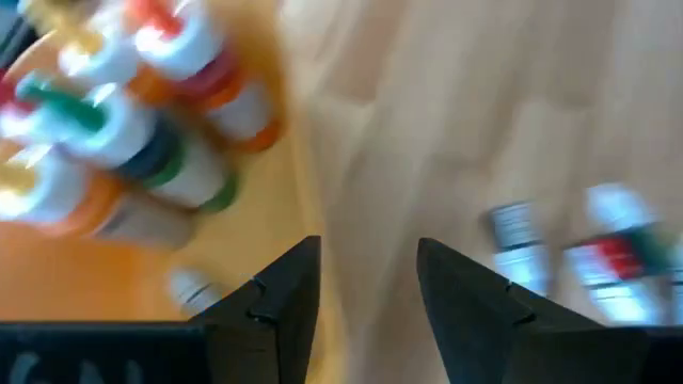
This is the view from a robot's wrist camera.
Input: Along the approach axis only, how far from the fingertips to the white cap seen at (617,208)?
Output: 2.6 inches.
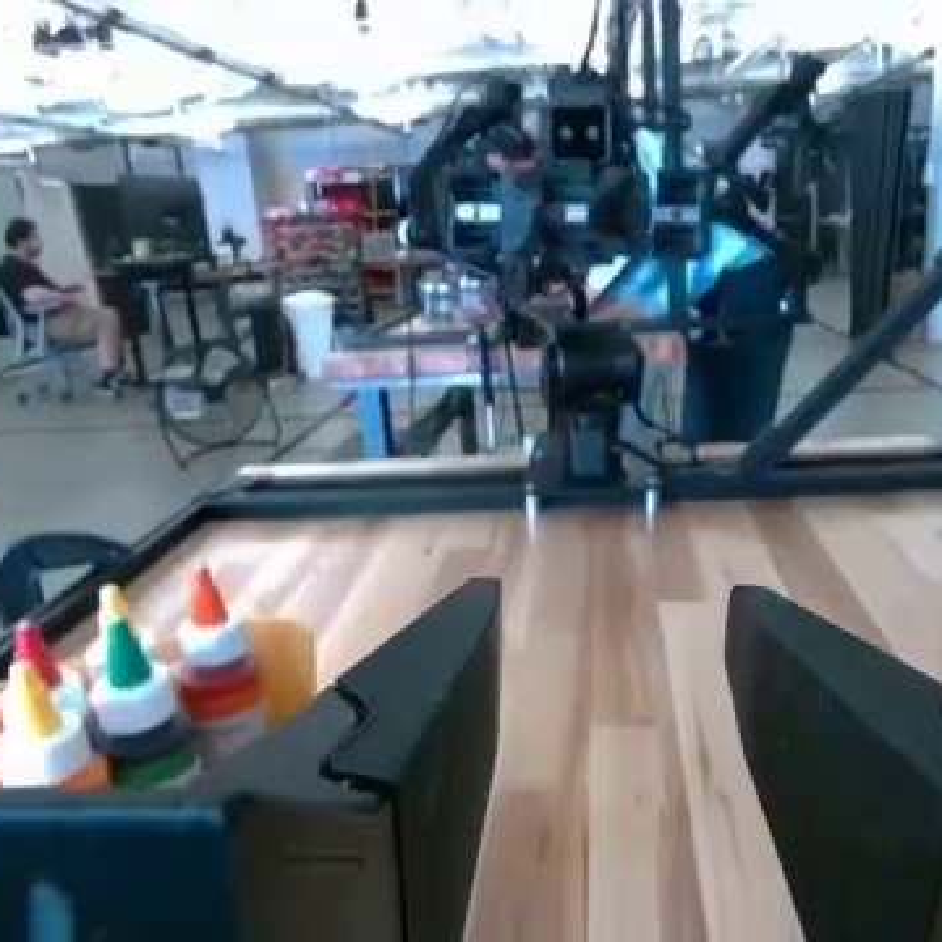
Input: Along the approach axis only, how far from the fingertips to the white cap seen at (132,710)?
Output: 6.6 inches.
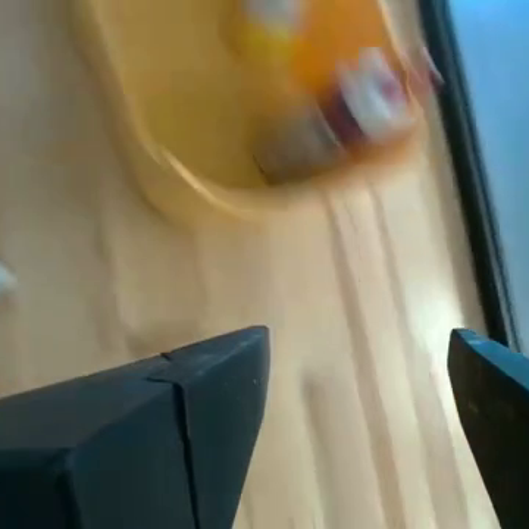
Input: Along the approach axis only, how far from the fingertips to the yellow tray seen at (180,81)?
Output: 7.3 inches.
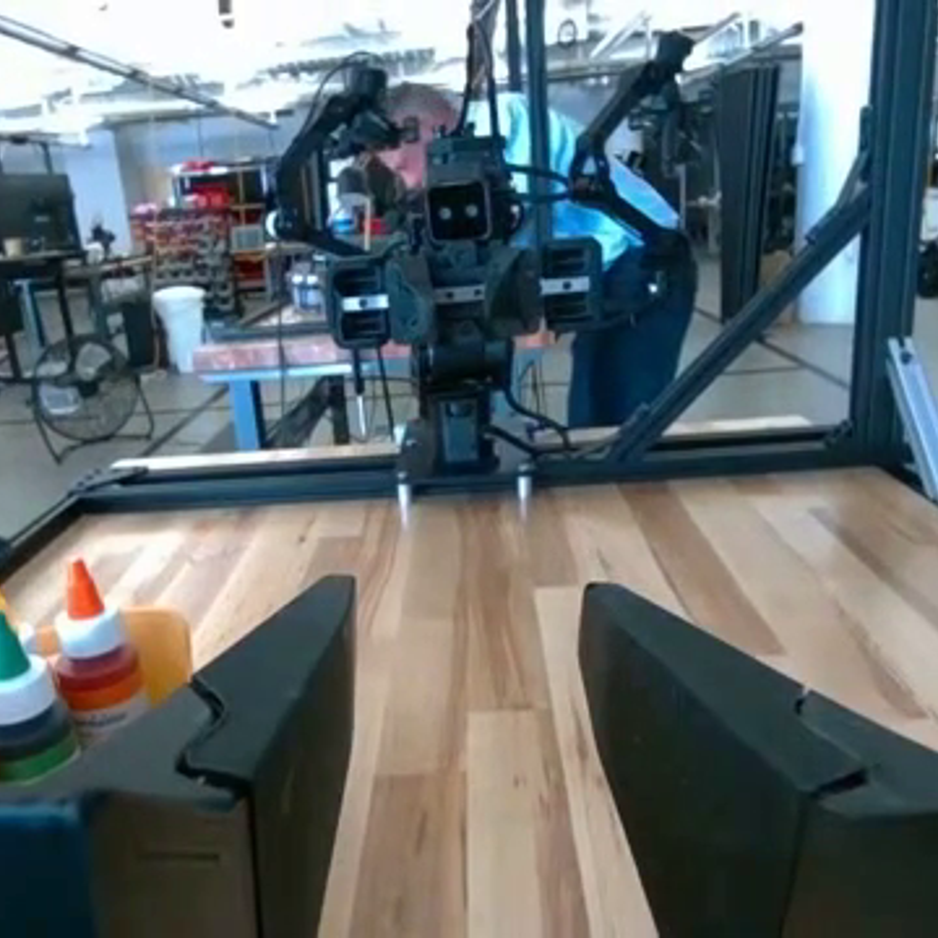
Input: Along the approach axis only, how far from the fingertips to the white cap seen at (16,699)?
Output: 6.7 inches.
